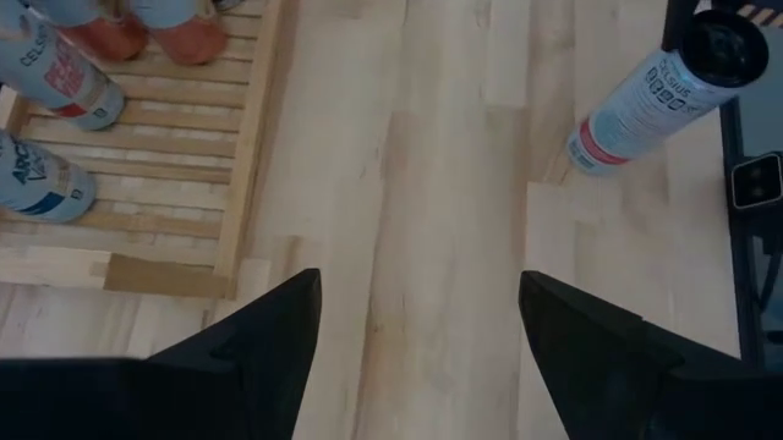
width across the can at (686, 80): 0.05 meters.
lens-to-can at (686, 80) distance: 0.25 meters.
